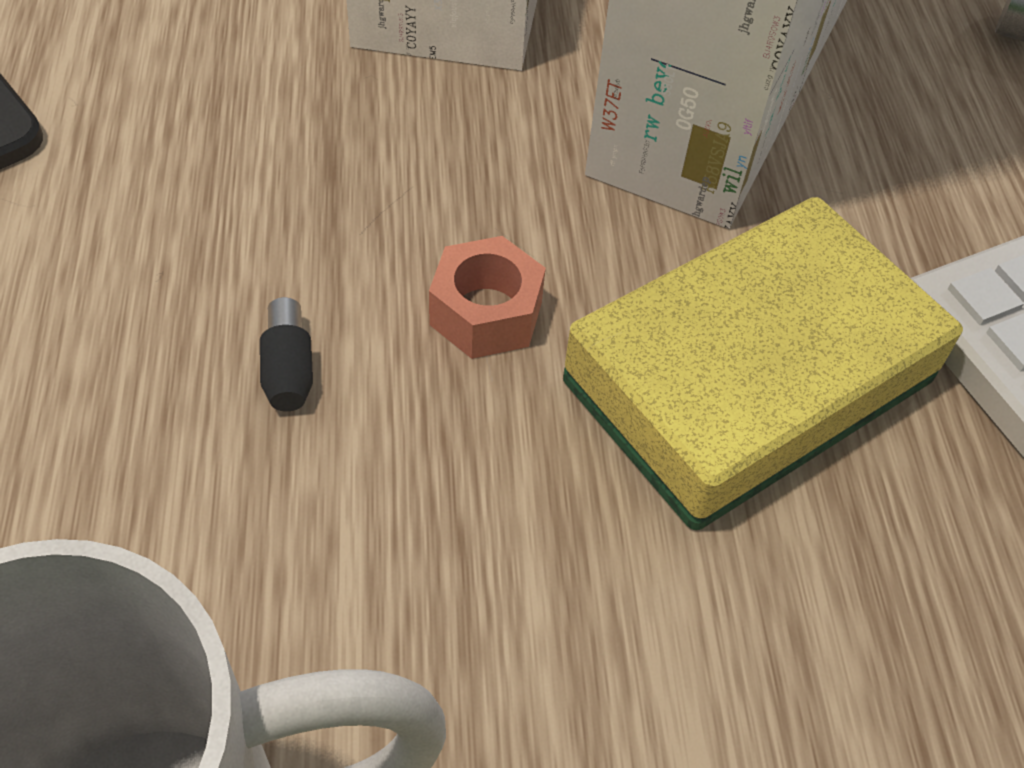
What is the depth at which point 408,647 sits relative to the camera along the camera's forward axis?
301 millimetres

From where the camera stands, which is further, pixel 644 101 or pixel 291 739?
pixel 644 101

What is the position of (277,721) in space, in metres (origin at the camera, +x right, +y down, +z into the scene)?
(-0.041, 0.059, 0.203)

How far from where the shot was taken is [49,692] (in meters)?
0.246

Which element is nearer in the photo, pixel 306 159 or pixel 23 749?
pixel 23 749

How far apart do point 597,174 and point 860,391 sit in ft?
0.417

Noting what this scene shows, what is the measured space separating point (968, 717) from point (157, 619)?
204 millimetres

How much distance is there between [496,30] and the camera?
1.380ft

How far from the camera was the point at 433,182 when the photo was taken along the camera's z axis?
399 mm

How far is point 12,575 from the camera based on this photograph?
207 millimetres

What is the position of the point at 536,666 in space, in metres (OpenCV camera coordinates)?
(0.006, 0.073, 0.300)

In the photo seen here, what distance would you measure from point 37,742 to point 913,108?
0.360 m

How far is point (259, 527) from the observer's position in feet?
1.046

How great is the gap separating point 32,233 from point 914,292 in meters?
0.278

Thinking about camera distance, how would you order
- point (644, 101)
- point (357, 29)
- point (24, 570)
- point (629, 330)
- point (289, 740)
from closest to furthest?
point (24, 570) < point (289, 740) < point (629, 330) < point (644, 101) < point (357, 29)

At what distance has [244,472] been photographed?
329mm

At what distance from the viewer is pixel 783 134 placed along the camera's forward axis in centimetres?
42.1

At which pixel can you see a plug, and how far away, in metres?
(285, 356), 0.334 metres
